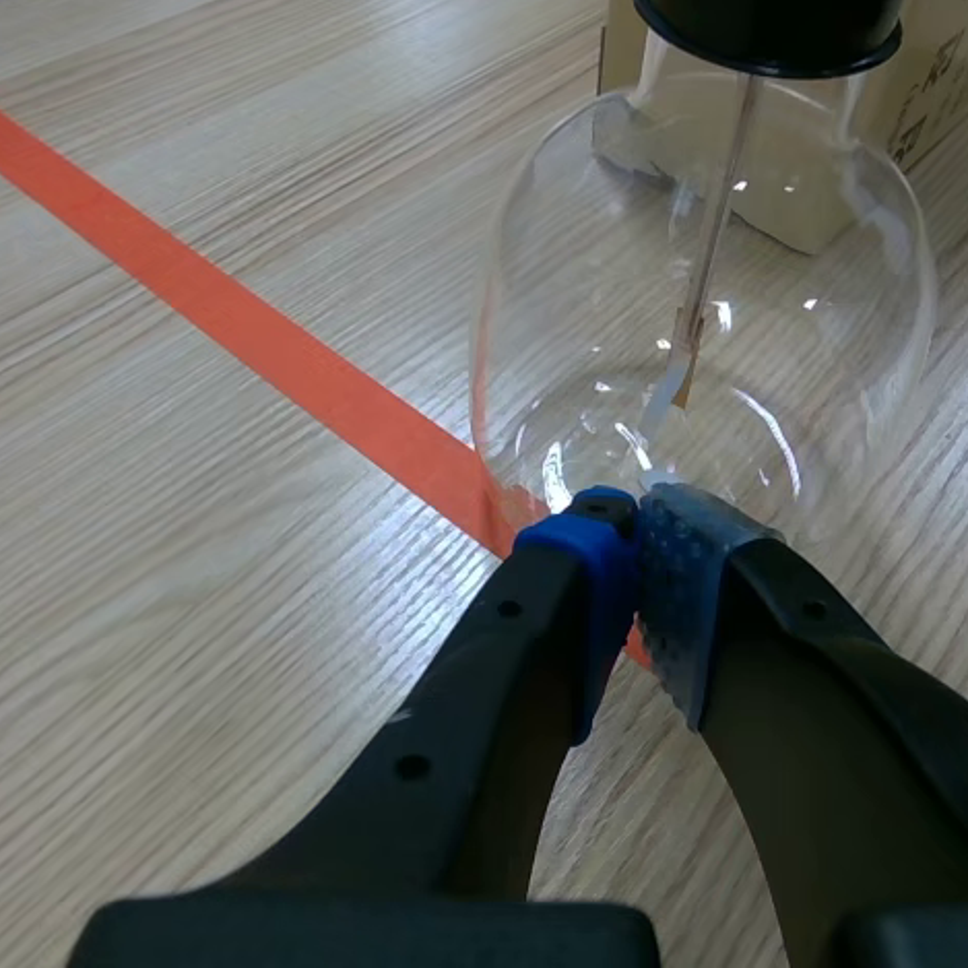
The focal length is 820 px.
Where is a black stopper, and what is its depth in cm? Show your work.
Location: (770, 27)
Endpoints: (651, 27), (898, 27)
Size in pixels = 898 − 651 = 247 px
True size ≈ 3.5 cm
Depth = focal length × true size ÷ size in pixels = 820 × 3.5 ÷ 247 = 11.6 cm
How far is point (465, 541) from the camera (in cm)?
19.7
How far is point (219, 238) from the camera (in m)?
0.26
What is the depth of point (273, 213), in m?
0.27
